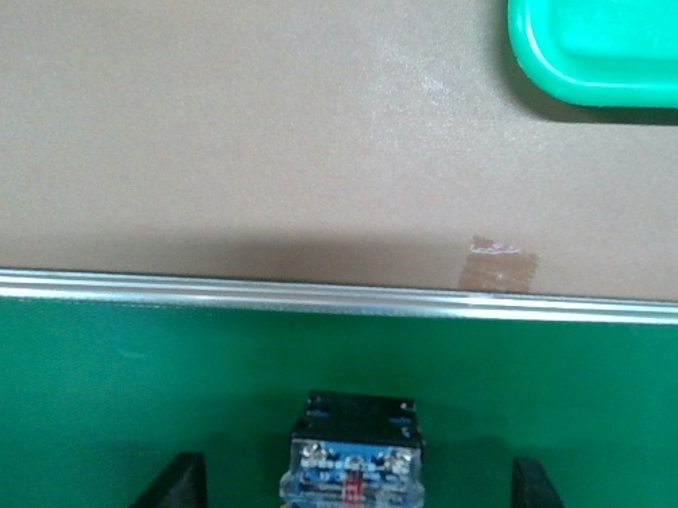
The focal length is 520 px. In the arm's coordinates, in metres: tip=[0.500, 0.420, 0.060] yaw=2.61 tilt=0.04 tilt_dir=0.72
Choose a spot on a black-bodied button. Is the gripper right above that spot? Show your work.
Black-bodied button: pixel (353, 485)
Where the gripper would land: (364, 469)
Offset right in the picture ≈ 0.000 m
Offset up in the picture ≈ 0.015 m, after correcting for the viewing angle (in raw pixels, the point is below the landing spot)
Picture right, in the arm's axes = (cos(yaw), sin(yaw)) = (cos(2.61), sin(2.61)) = (-0.862, 0.507)
Picture up, in the arm's axes = (-sin(yaw), cos(yaw)) = (-0.507, -0.862)
Move = offset right × picture right + offset up × picture up = 0.000 × (-0.862, 0.507) + 0.015 × (-0.507, -0.862) = (-0.008, -0.013) m
New position = tip + move = (0.500, 0.420) + (-0.008, -0.013) = (0.492, 0.407) m
Distance to move = √((-0.008)² + (-0.013)²) = 0.015 m
Lined up (within 0.02 m)? 0.015 < 0.02, so yes
